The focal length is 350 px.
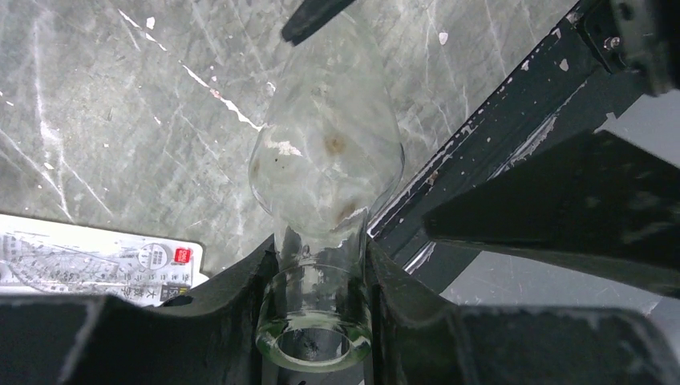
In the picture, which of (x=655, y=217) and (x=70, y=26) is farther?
(x=70, y=26)

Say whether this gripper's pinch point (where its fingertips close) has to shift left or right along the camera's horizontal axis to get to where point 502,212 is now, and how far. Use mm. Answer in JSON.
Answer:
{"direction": "right", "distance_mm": 66}

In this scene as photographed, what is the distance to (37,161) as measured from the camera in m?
0.280

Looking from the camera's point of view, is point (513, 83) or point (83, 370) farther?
point (513, 83)

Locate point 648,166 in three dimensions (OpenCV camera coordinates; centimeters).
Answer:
(9.7, -0.9, 10.7)

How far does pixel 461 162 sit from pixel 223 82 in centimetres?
23.4

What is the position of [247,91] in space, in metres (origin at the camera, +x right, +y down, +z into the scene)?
(-0.078, -0.088, 0.293)

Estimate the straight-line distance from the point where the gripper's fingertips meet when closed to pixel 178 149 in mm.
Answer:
206

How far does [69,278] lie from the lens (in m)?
0.308

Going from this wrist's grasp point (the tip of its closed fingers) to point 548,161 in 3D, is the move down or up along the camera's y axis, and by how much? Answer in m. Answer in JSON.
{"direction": "up", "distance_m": 0.030}

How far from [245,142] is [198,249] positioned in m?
0.110

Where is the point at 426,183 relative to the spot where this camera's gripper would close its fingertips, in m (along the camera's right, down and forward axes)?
(0.093, -0.029, 0.195)

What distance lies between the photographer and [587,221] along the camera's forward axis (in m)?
0.105

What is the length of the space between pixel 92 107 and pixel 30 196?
9.4cm

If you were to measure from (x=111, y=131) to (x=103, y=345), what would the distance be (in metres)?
0.308

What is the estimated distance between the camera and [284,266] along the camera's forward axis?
0.102 m

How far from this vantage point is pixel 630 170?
0.109m

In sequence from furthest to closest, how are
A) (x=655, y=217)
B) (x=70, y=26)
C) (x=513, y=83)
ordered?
1. (x=513, y=83)
2. (x=70, y=26)
3. (x=655, y=217)

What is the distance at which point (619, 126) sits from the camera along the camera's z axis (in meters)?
0.361

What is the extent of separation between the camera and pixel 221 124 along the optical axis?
29.7cm

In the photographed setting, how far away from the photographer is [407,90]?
0.316 m

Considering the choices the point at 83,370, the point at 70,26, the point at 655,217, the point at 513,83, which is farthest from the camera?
the point at 513,83

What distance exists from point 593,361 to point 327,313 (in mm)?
66

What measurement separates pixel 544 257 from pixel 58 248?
36.5 cm

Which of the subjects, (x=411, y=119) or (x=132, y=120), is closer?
(x=132, y=120)

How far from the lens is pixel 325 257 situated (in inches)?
4.08

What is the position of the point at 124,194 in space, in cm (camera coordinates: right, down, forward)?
(-18.7, 0.0, 29.9)
